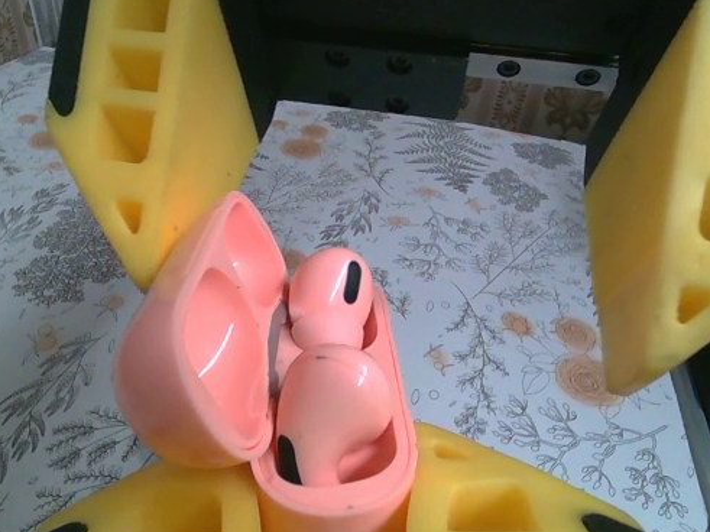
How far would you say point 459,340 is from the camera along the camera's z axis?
0.37 m

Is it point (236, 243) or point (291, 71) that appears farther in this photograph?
point (291, 71)

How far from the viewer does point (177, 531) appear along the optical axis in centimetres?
6.9

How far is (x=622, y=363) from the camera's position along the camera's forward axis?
94 millimetres

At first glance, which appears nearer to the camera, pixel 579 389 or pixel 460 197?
pixel 579 389

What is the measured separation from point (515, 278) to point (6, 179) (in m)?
0.42

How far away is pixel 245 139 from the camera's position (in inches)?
5.30

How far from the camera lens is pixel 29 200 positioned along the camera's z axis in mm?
436

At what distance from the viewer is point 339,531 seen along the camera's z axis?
0.07 meters

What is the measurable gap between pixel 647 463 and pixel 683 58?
0.28m

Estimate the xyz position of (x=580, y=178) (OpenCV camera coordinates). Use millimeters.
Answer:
(219, -85, 557)

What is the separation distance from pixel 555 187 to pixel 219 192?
47.5 cm

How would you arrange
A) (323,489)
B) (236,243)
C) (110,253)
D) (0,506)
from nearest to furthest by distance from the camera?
(323,489) → (236,243) → (0,506) → (110,253)

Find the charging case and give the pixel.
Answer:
(203, 365)

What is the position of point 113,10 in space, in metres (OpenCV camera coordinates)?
(-0.043, -0.045, 0.096)

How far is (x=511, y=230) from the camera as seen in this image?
47.3 cm

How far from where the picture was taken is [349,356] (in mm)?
72

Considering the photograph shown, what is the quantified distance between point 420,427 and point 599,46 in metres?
0.10
